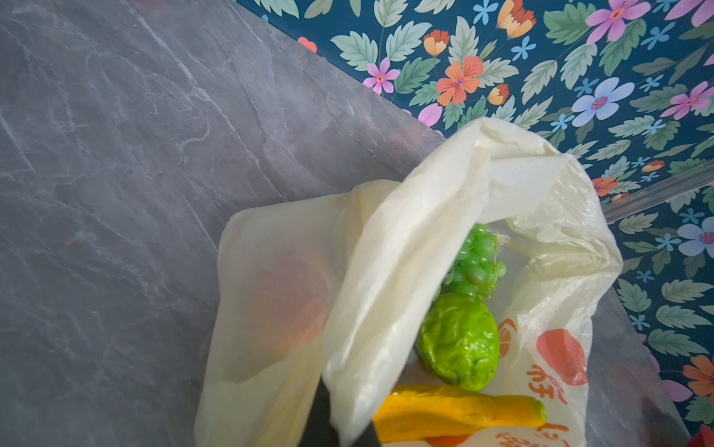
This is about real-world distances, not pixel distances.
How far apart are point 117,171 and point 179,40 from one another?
16.1 cm

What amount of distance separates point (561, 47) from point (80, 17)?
0.604 metres

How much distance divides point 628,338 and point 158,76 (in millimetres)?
857

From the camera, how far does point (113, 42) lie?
207 millimetres

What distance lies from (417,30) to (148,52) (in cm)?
35.5

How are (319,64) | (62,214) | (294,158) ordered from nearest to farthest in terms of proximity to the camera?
1. (62,214)
2. (294,158)
3. (319,64)

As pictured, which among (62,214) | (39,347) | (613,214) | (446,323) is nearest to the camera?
(39,347)

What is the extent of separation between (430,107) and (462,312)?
0.394m

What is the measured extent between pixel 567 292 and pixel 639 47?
1.459ft

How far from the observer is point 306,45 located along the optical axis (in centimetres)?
39.9

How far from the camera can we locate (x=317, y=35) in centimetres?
39.4

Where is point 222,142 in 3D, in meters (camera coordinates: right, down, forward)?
(-0.122, -0.068, 0.222)

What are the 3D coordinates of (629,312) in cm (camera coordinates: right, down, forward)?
(64.6, 19.7, 64.8)

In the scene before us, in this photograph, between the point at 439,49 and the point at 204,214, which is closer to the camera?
the point at 204,214

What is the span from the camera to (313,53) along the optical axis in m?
0.376

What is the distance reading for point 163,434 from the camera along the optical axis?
12.6 centimetres

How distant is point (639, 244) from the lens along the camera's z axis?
0.672 metres

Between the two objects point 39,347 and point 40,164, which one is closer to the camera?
point 39,347

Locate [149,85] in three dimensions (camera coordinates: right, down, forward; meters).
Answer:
(-0.178, -0.111, 0.208)

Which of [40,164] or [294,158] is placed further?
[294,158]

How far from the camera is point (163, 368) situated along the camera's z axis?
13.7cm

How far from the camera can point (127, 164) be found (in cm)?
17.2

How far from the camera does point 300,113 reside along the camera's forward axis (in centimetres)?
29.7
